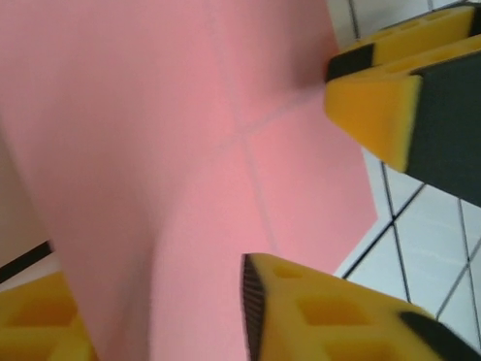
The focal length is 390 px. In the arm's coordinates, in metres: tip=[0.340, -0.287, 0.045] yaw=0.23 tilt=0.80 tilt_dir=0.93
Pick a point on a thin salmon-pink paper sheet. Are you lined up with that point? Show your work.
Thin salmon-pink paper sheet: at (150, 38)
Spot straight below the gripper: (121, 240)
Offset right in the image: about 0.009 m
Offset up in the image: about 0.065 m
Image right, in the arm's axes = (cos(yaw), sin(yaw)) = (cos(0.23), sin(0.23)) = (0.974, 0.228)
Image up, in the arm's axes = (-sin(yaw), cos(yaw)) = (-0.228, 0.974)
Move = offset right * image right + offset up * image up = 0.009 * (0.974, 0.228) + 0.065 * (-0.228, 0.974) = (-0.006, 0.065) m
Goal = tip + move = (0.340, -0.287) + (-0.006, 0.065) = (0.334, -0.222) m
Distance to move = sqrt((-0.006)^2 + 0.065^2) = 0.065 m
Lined up (within 0.02 m)? 0.065 >= 0.02, so no
